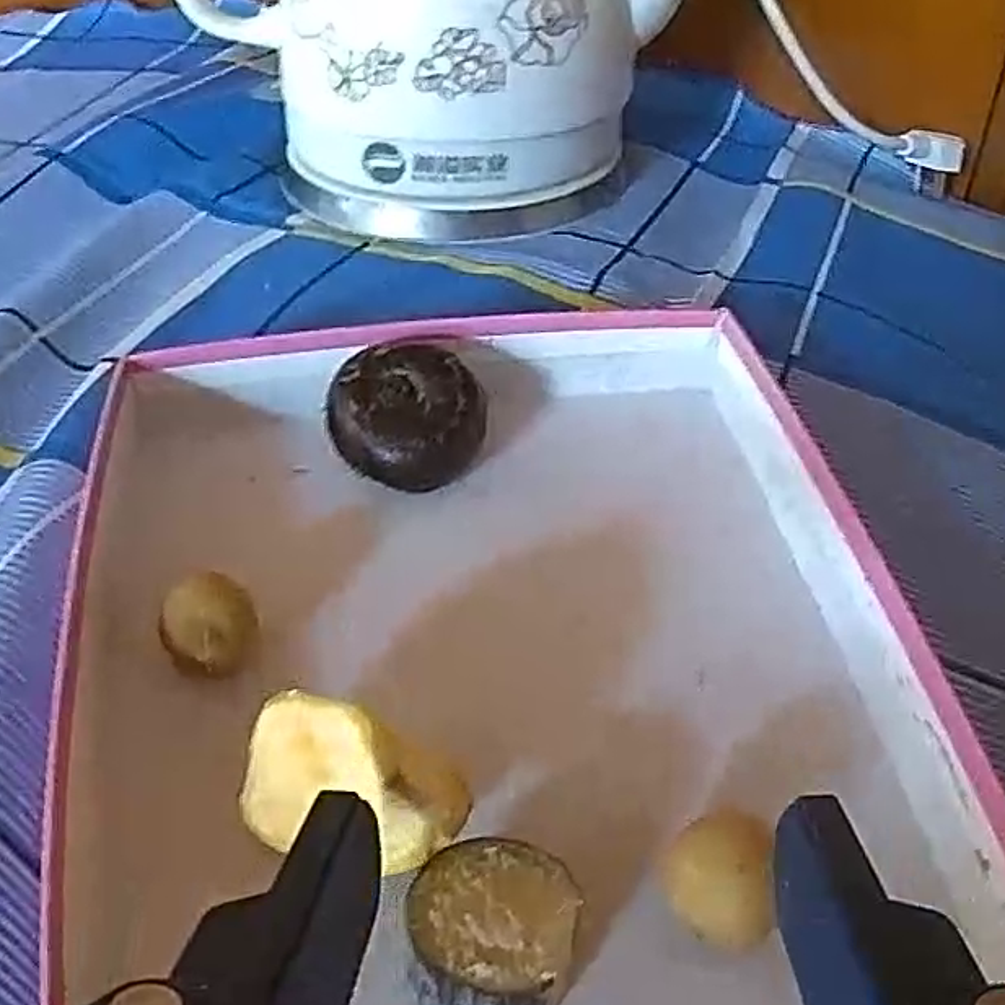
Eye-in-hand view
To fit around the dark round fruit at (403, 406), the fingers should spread 4.4cm.
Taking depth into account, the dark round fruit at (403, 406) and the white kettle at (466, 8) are 16.4cm apart.
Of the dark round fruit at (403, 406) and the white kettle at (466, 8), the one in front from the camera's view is the dark round fruit.
